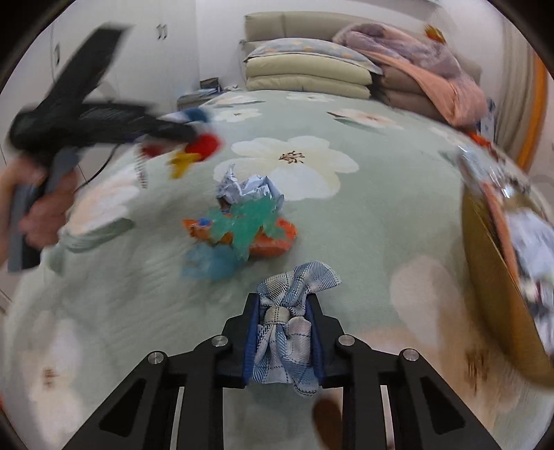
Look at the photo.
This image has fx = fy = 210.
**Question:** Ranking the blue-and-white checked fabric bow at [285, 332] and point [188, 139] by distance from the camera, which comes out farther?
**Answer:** Point [188, 139].

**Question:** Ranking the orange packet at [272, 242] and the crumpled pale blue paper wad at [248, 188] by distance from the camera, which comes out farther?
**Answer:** The crumpled pale blue paper wad.

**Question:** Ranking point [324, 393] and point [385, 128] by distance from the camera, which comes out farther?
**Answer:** Point [385, 128].

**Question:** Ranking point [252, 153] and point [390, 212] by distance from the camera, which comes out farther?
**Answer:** Point [252, 153].

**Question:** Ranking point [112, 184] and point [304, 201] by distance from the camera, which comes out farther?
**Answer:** Point [112, 184].

